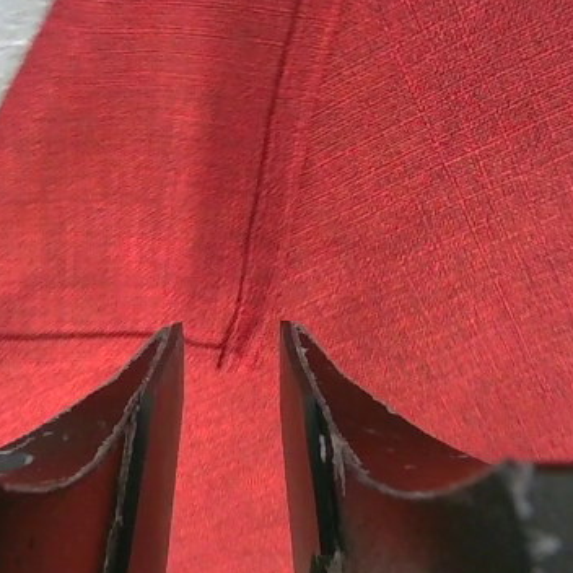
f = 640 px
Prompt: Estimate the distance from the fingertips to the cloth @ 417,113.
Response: 7.1 cm

